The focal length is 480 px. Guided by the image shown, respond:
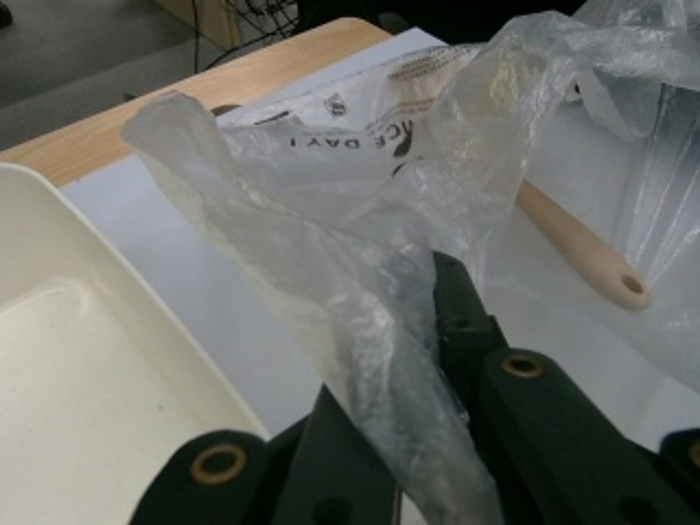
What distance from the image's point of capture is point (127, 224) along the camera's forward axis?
34.4cm

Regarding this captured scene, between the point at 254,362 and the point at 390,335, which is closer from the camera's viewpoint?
the point at 390,335

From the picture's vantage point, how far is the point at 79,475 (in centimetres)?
24.0

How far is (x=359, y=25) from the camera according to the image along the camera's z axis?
1.934 feet

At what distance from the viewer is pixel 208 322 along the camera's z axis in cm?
29.9

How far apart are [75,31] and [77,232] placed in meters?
1.76

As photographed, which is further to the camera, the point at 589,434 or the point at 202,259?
the point at 202,259

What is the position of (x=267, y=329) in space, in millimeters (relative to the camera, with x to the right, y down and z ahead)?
(-51, 42, 298)

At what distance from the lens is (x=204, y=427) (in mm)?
254

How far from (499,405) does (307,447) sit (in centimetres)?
2.7

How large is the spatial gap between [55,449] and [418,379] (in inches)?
9.85

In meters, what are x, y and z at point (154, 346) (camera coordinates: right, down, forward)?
(-0.108, 0.046, 0.265)

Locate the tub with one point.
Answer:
(12,362)

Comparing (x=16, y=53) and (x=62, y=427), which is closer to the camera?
(x=62, y=427)

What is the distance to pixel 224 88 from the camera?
1.599 ft

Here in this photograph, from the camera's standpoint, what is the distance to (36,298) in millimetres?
298

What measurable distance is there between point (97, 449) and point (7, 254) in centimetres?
12.3

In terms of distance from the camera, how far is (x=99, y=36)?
5.292 ft
